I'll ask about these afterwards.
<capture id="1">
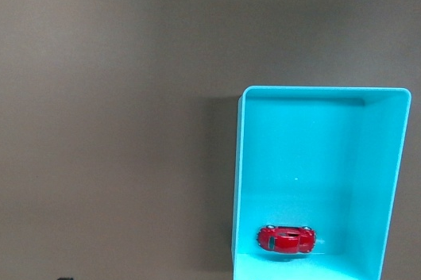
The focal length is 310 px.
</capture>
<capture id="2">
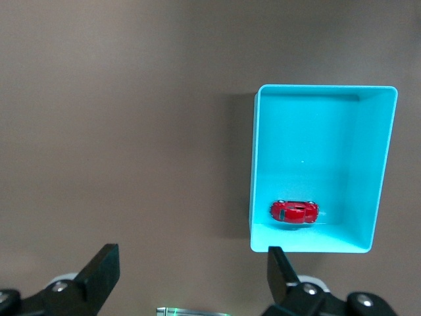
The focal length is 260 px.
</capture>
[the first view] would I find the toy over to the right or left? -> right
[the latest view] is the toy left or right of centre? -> right
